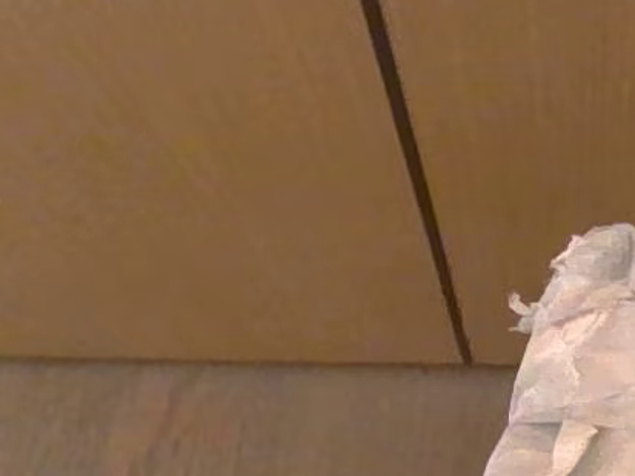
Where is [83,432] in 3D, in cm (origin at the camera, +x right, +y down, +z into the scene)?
(-16.5, 14.3, 77.1)

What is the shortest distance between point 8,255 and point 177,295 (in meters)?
0.097

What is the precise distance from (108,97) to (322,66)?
0.103 m

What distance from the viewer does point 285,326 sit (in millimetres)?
681

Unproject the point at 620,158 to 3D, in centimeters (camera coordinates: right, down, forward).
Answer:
(14.2, -3.8, 45.7)

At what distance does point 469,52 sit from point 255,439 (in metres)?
0.407

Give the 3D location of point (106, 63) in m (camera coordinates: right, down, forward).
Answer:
(-0.085, -0.073, 0.455)

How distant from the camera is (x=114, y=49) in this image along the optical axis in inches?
17.55

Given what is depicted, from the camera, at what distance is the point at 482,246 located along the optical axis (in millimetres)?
548

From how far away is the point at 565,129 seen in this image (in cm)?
44.3

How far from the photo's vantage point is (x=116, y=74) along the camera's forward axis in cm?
46.1

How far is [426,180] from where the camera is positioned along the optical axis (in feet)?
1.640

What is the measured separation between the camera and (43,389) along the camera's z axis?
79.5 cm

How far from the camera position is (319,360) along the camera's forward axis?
2.381 ft

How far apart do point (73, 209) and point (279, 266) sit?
11.4 cm

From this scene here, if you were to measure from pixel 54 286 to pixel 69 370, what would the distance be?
0.151 metres

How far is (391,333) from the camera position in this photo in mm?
671
